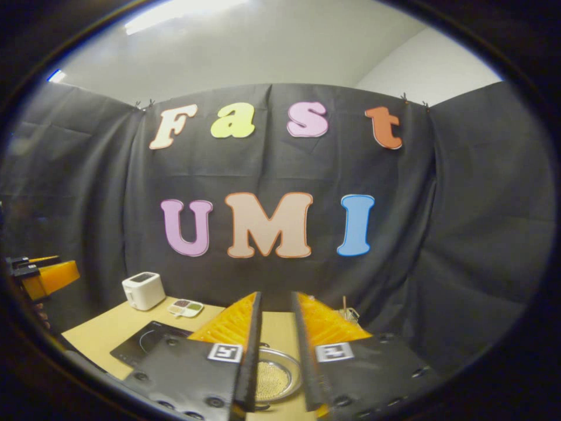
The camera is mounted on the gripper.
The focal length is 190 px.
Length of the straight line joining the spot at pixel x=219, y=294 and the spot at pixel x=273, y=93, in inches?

approx. 46.4 inches

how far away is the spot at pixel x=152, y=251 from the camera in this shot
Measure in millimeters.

approx. 736 millimeters

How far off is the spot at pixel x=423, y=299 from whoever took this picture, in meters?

approx. 0.617 meters

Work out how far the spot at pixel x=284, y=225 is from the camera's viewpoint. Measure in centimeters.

approx. 75.2 centimeters

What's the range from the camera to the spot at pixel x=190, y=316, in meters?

approx. 0.612 meters

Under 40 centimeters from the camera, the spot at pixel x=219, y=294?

no

